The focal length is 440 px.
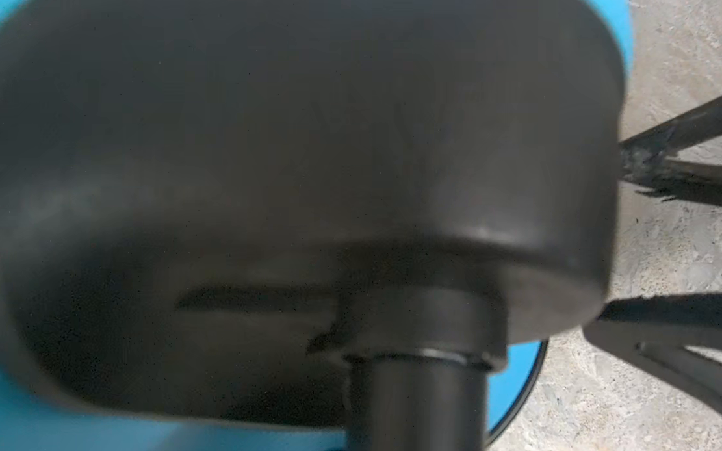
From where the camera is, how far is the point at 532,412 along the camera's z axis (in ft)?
0.720

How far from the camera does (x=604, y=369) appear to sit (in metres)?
0.222

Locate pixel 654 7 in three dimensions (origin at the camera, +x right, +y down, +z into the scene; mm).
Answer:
(202, -138, 298)

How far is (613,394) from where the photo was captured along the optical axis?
217 mm

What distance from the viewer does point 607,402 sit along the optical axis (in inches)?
8.51

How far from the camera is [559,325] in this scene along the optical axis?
0.065 metres

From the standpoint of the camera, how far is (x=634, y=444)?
208mm

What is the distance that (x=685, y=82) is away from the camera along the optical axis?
277 mm

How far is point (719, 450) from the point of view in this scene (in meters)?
0.201

